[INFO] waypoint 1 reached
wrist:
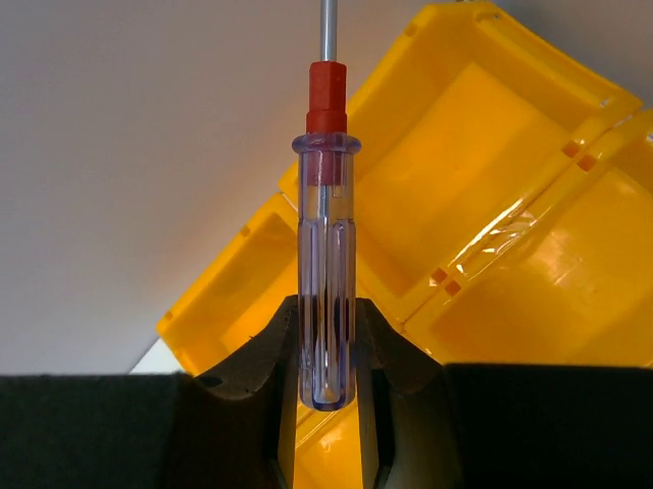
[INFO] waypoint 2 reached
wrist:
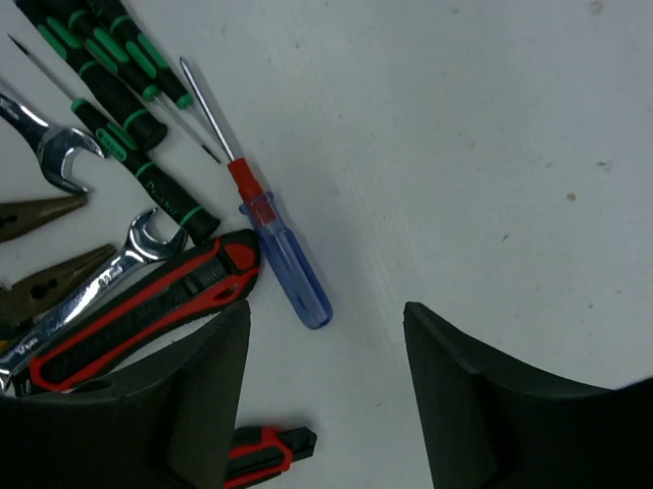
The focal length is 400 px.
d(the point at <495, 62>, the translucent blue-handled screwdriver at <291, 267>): 162 mm.
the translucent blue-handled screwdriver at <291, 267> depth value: 219 mm.
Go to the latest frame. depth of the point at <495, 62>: 224 mm.
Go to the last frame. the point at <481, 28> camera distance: 221 mm.
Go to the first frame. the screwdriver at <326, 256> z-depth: 124 mm.
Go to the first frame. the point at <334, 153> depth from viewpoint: 123 mm.
